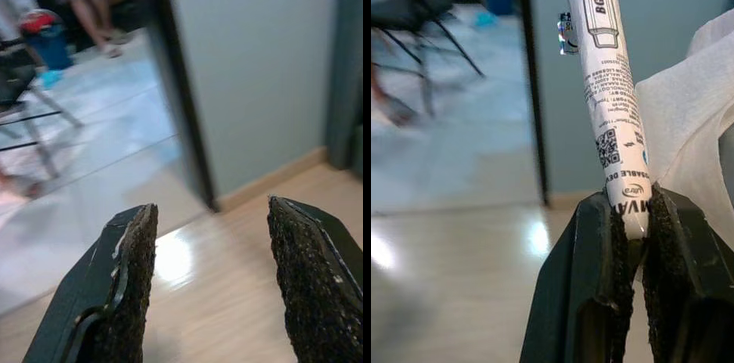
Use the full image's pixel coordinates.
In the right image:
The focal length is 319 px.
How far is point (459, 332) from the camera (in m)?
0.770
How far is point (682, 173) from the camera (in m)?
0.112
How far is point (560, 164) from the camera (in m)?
0.911
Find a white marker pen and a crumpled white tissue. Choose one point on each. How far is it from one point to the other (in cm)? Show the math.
White marker pen: pixel (608, 96), depth ~ 10.0 cm
Crumpled white tissue: pixel (713, 120), depth ~ 11.5 cm
Gap in the image plane ~ 3.9 cm
Depth gap = 11.5 - 10.0 = 1.5 cm
Total distance = sqrt(gap in the image plane**2 + depth gap**2) = sqrt(3.9**2 + 1.5**2) = 4.2 cm
